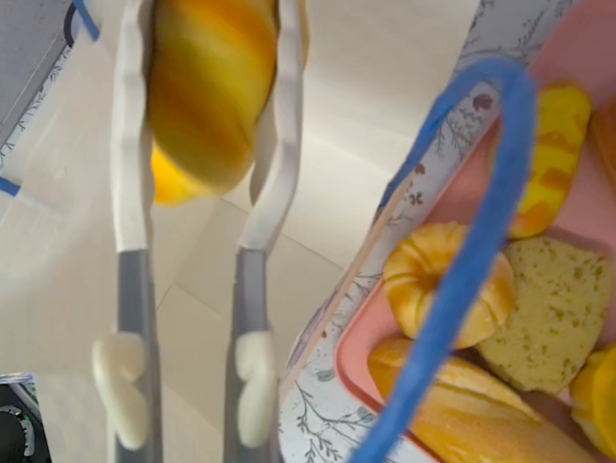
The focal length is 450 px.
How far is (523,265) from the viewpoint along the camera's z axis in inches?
15.90

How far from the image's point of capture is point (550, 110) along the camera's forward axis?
1.379ft

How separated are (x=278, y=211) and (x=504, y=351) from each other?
1.091ft

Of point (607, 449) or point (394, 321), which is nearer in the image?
point (607, 449)

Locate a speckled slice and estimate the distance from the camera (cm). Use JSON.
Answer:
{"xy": [547, 315], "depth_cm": 39.3}

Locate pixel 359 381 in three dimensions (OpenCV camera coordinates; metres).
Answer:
(0.041, 0.123, 0.408)

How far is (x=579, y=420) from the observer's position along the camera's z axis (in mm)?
374

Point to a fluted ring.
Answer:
(427, 259)

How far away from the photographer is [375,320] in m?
0.418

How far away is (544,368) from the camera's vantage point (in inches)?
15.04

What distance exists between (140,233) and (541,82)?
0.443m

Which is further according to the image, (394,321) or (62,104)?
(394,321)

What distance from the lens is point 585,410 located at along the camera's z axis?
1.181 feet

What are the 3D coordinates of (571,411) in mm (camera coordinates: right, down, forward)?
(194, 132, 397)

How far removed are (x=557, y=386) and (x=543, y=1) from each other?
1.023ft

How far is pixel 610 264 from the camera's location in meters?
0.400

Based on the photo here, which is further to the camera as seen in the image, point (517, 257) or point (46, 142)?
point (517, 257)

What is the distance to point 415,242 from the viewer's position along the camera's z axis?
1.272 ft

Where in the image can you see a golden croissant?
[210,77]

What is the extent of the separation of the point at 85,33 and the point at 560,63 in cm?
40.6

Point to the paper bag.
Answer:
(358, 63)
